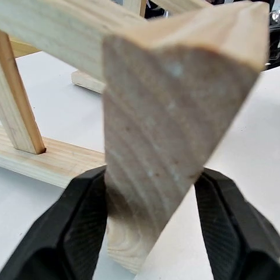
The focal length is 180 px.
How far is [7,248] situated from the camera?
0.128 metres

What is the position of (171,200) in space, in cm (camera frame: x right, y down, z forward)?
(1.2, 2.4, 6.6)

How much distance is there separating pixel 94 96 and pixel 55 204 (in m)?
0.268

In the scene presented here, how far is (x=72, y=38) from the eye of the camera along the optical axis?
0.074 meters

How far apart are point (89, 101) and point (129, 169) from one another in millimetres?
252

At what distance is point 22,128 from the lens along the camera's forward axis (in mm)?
148

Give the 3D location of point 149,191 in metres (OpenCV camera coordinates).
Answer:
(0.004, 0.020, 0.068)

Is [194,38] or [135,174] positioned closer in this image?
[194,38]

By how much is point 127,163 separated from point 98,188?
17mm

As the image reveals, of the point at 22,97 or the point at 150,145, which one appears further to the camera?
the point at 22,97

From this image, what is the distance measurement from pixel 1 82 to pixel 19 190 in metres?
0.095

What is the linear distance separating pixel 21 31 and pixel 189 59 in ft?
0.252

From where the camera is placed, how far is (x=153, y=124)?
0.057 metres

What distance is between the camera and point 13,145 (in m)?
0.169

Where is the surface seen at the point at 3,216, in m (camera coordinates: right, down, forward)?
(-0.112, 0.062, 0.147)

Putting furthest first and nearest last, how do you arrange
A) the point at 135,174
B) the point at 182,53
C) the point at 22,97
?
the point at 22,97, the point at 135,174, the point at 182,53

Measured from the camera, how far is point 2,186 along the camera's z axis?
0.167 meters

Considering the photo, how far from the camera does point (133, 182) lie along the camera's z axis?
6.9cm

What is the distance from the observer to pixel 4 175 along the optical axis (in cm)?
17.7

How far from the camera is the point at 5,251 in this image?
12.7 centimetres

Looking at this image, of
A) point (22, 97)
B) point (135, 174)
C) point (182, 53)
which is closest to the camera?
point (182, 53)

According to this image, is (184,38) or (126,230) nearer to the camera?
(184,38)

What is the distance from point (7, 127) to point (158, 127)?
14.9cm
